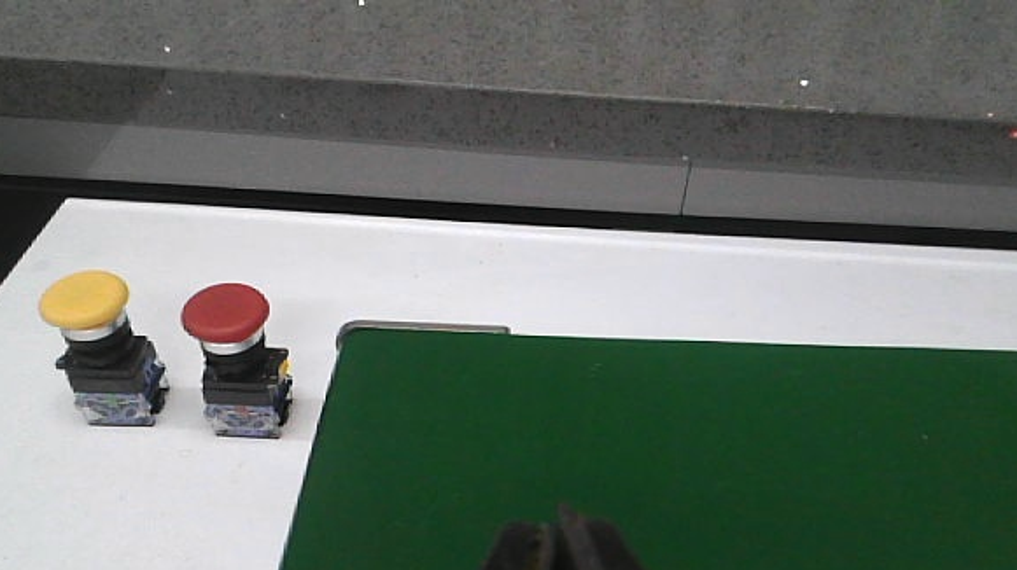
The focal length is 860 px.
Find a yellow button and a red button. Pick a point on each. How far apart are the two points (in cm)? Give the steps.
Yellow button: at (88, 298), depth ≈ 40.0 cm
Red button: at (224, 313), depth ≈ 39.8 cm
Gap in the image plane ≈ 6.4 cm
Depth gap = 40.0 − 39.8 = 0.2 cm
Total distance = √(gap in the image plane² + depth gap²) = √(6.4² + 0.2²) = 6.4 cm
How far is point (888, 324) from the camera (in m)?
0.53
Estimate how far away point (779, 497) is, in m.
0.34
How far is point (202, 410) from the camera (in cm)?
45.6
